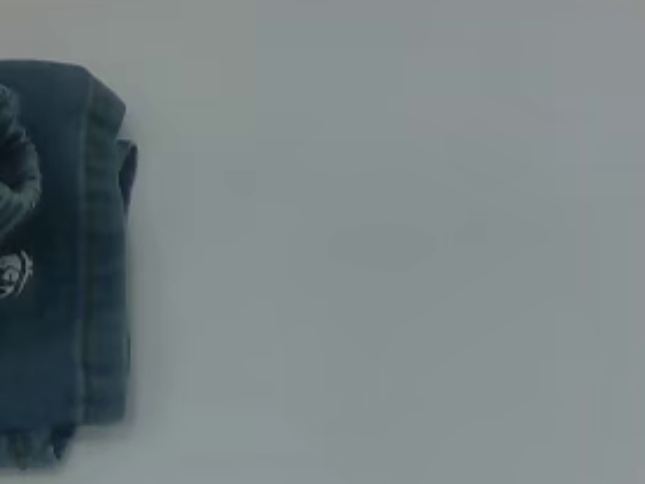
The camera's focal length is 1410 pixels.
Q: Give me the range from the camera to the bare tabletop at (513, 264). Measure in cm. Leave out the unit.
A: 61.9
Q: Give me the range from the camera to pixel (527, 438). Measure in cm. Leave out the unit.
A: 55.5
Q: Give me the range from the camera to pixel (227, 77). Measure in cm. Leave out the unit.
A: 69.7
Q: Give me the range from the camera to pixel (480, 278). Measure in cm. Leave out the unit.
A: 61.3
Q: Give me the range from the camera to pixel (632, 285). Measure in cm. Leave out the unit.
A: 61.3
